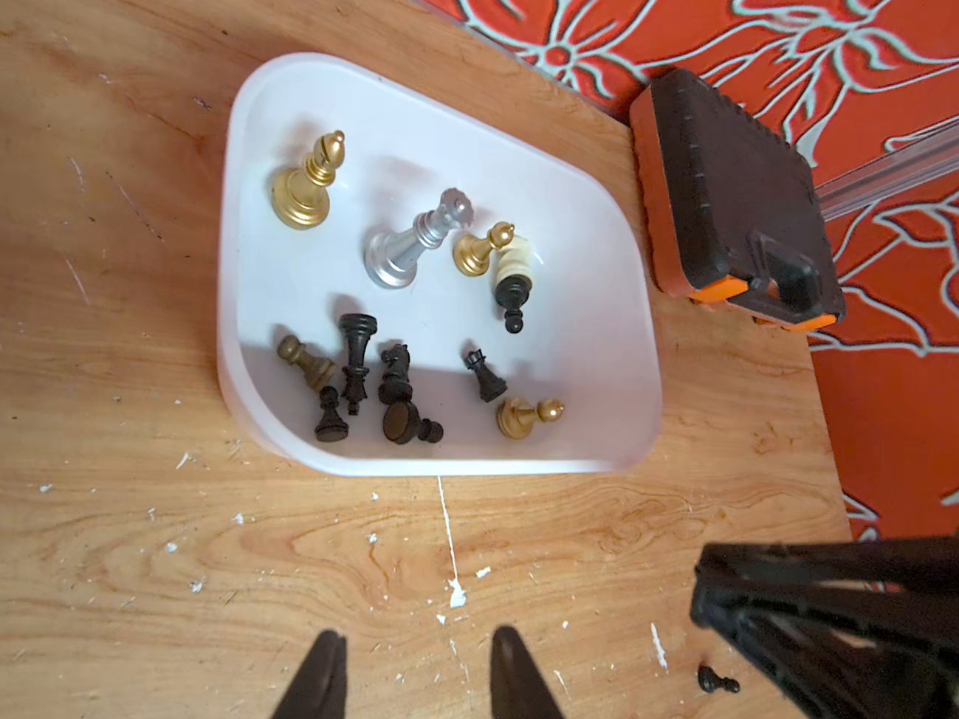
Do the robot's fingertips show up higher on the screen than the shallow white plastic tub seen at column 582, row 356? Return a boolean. False.
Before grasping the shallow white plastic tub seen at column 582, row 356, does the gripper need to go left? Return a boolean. False
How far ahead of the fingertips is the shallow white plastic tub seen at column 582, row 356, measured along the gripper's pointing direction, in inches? 9.2 in.
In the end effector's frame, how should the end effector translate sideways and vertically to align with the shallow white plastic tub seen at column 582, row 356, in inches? Right by 4.3 in, then down by 2.1 in.
